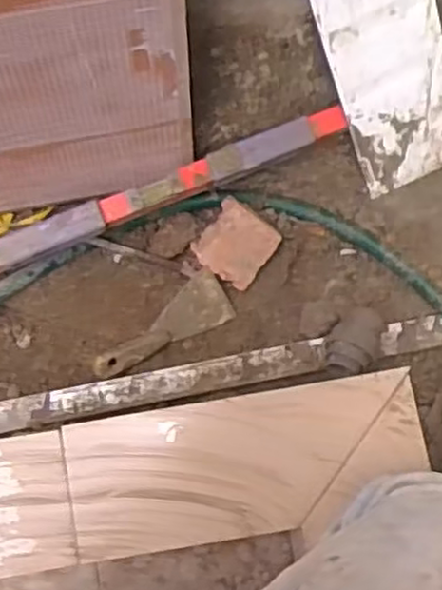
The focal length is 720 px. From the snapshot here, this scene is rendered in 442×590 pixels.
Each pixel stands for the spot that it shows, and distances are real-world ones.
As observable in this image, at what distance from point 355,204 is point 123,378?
322mm

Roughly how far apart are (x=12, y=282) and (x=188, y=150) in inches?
9.32

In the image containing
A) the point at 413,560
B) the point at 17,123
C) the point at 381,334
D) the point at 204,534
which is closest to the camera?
the point at 413,560

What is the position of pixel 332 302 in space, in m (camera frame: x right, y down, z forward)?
(0.121, 0.009, 0.805)

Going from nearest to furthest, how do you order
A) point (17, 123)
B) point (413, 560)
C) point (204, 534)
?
point (413, 560)
point (204, 534)
point (17, 123)

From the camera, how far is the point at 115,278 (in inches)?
31.58

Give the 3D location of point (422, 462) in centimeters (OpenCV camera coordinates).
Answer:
(17.5, 14.7, 63.9)

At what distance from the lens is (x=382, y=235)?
0.813 metres

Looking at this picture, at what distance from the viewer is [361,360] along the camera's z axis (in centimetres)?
74.0

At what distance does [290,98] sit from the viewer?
2.672ft

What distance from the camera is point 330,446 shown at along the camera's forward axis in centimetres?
63.2

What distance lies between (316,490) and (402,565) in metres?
0.157

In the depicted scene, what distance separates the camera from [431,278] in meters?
0.807

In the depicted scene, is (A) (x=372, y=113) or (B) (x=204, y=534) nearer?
(B) (x=204, y=534)

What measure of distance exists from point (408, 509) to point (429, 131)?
42.9cm

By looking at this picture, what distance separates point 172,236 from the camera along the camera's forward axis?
31.77 inches

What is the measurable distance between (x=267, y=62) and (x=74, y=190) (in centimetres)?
25.1

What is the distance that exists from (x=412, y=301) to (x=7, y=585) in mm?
518

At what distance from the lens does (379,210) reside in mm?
825

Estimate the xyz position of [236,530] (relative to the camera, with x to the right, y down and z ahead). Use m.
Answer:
(0.013, 0.207, 0.628)

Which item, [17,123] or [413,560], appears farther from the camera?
[17,123]

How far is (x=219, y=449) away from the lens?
633 mm

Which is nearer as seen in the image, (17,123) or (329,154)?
(17,123)
